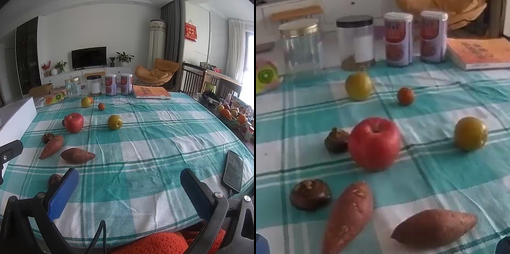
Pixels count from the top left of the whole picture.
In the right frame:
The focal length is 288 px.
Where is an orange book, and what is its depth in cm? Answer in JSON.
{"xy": [486, 53], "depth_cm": 65.2}
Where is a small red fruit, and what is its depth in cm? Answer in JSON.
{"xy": [405, 95], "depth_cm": 49.6}
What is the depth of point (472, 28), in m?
2.423
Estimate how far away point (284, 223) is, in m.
0.315
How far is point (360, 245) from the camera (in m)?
0.292
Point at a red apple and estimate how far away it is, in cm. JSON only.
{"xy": [375, 143], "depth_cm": 34.5}
